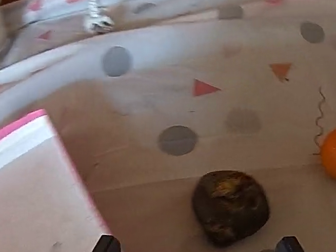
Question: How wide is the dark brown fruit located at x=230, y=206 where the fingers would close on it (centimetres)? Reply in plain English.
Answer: The real-world width of the dark brown fruit located at x=230, y=206 is close to 4 cm.

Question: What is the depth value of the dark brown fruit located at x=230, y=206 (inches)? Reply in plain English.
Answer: Measured from the camera, the dark brown fruit located at x=230, y=206 is 7 in away.

